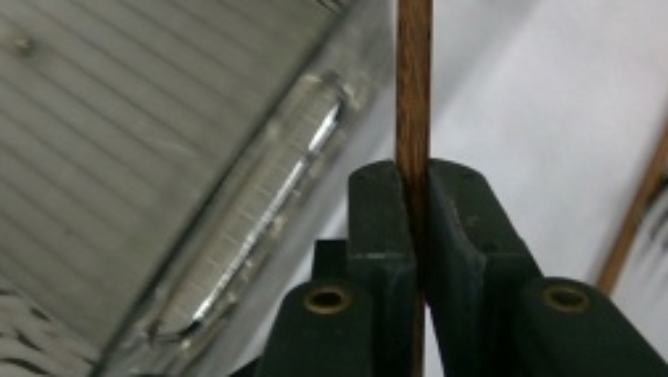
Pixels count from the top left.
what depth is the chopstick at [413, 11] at 8.4 cm
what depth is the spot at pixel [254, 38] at 21.7 cm
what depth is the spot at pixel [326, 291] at 6.9 cm
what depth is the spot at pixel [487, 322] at 7.2 cm
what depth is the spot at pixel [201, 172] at 21.2 cm
